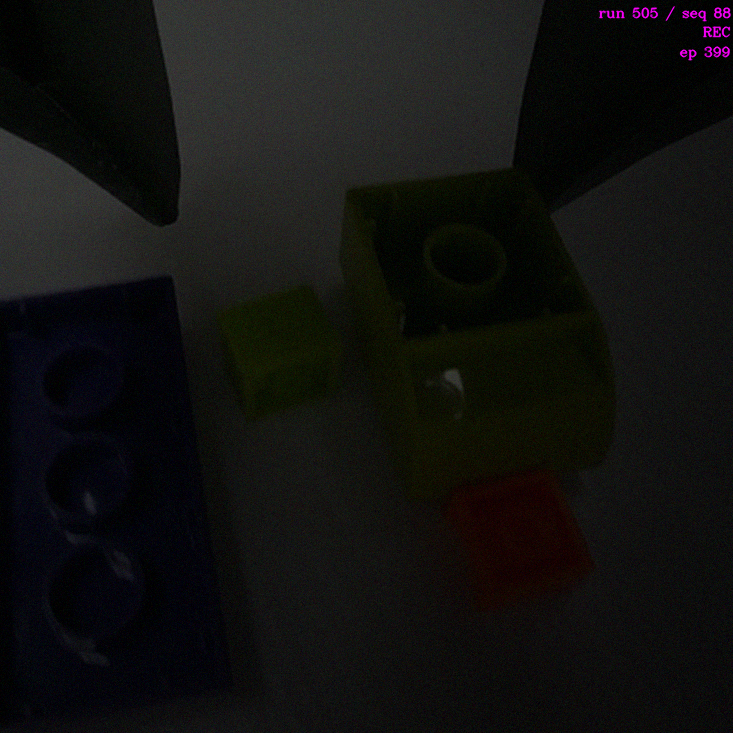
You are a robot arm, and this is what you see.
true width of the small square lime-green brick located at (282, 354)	1.8 centimeters
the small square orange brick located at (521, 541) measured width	1.7 centimeters
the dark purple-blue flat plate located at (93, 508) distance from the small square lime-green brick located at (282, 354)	3.5 centimeters
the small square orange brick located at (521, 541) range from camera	11.5 centimeters
